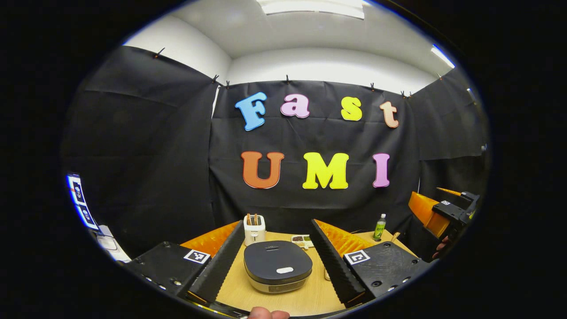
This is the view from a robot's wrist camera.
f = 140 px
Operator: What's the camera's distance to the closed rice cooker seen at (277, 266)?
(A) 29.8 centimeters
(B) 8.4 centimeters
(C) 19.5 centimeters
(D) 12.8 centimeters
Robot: (A) 29.8 centimeters
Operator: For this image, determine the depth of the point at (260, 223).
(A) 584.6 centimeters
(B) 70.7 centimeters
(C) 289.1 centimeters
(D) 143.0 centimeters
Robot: (B) 70.7 centimeters
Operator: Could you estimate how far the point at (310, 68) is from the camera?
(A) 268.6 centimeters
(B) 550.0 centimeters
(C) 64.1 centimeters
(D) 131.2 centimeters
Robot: (D) 131.2 centimeters
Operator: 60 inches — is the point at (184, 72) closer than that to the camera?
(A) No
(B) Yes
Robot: (B) Yes
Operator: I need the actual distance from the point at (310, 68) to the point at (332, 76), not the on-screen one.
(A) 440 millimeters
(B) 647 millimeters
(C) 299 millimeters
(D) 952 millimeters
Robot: (C) 299 millimeters
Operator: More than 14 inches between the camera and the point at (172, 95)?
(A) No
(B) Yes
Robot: (B) Yes
